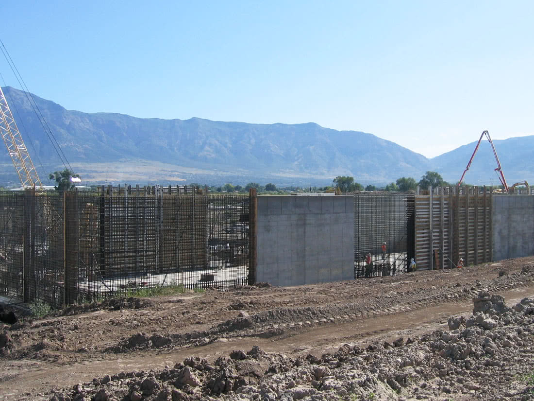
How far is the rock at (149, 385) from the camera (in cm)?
655.1
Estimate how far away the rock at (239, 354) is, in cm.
777.3
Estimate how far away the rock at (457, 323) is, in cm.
997.7
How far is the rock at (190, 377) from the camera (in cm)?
676.2
